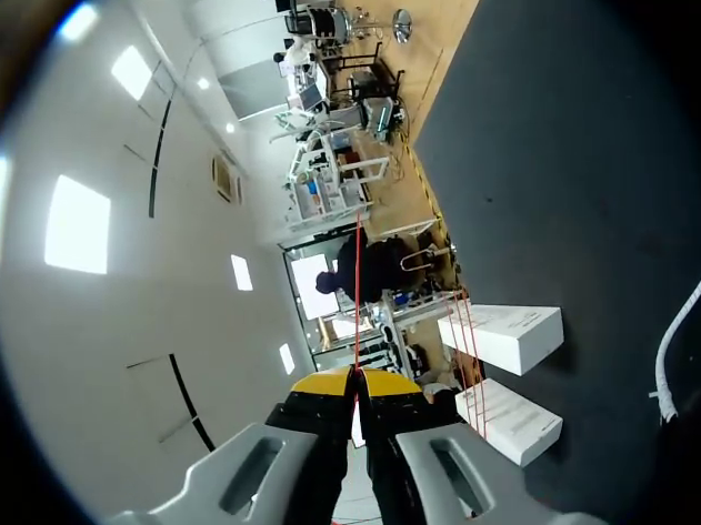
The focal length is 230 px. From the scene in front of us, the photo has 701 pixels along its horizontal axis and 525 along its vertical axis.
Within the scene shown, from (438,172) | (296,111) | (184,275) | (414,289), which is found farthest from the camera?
(296,111)

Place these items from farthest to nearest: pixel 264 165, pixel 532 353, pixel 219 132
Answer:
1. pixel 264 165
2. pixel 219 132
3. pixel 532 353

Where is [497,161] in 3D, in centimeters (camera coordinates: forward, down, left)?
(31.4, -17.4, -24.7)

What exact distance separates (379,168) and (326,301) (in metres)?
2.278

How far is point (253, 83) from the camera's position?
3915 mm

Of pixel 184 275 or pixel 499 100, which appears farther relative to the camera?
pixel 184 275

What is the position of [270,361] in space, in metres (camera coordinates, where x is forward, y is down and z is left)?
(3.774, 1.766, 1.448)

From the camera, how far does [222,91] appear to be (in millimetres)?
3669

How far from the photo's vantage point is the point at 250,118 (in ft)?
16.350

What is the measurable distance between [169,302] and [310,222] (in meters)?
3.461

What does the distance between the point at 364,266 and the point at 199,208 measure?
2.475m

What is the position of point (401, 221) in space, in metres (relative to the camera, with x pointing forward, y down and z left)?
(3.256, -0.589, -0.726)

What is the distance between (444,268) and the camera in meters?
2.301

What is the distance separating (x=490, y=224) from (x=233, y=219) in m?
4.196

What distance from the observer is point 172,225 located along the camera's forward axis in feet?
6.497

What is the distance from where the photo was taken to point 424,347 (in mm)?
3641

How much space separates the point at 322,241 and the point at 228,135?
3.507 m

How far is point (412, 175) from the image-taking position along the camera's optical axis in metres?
2.389

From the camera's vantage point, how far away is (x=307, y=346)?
6.120 m

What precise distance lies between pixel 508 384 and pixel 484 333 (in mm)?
248

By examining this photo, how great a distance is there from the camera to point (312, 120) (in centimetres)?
253.5

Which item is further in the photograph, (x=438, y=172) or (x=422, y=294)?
(x=422, y=294)

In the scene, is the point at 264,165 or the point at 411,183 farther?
the point at 264,165
